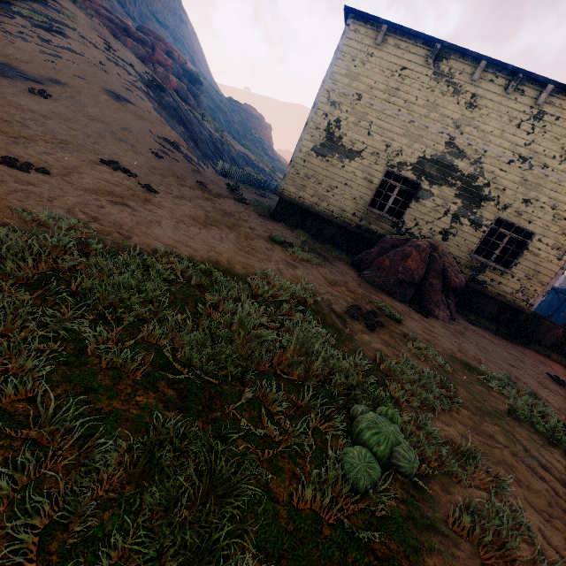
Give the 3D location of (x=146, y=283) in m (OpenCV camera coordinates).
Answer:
(-1.21, 0.00, 2.51)

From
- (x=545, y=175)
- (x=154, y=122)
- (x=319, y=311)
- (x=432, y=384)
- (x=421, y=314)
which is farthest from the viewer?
(x=154, y=122)

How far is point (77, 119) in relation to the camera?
8.88m

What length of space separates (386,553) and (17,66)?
16027mm

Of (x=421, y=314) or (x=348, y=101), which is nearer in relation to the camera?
(x=421, y=314)

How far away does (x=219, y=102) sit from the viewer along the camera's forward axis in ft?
172

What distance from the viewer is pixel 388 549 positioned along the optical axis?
1431 mm

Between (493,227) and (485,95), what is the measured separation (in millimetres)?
4143

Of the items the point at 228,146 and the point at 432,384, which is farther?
the point at 228,146

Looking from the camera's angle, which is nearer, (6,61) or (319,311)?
(319,311)

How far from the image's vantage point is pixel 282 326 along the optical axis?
3195 millimetres

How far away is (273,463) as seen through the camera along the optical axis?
1570mm

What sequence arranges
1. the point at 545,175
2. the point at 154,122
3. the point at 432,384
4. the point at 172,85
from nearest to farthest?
the point at 432,384, the point at 545,175, the point at 154,122, the point at 172,85

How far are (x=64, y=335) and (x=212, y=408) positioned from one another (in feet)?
3.22

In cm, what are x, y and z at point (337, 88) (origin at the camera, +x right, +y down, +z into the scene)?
(190, -678, 988)

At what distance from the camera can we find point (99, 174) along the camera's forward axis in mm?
5711

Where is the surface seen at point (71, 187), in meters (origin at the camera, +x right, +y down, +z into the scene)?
(-3.17, -1.42, 4.24)

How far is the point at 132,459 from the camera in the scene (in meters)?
1.28

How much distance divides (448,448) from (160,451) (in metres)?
2.38

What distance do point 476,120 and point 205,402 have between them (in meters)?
11.6

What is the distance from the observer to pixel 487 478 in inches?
85.7

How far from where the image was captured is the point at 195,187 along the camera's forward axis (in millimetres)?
10156

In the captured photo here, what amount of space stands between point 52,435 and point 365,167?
10964 mm
